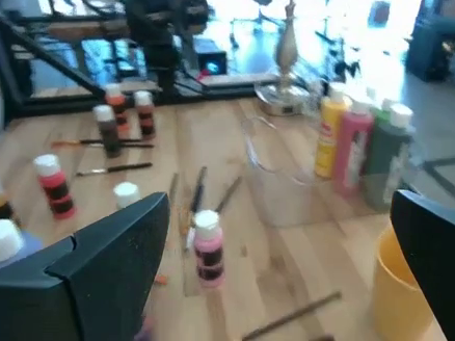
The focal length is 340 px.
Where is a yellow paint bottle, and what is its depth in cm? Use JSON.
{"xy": [333, 103], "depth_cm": 53.5}
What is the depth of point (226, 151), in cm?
67.7
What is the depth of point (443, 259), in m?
0.083
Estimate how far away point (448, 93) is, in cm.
318.3
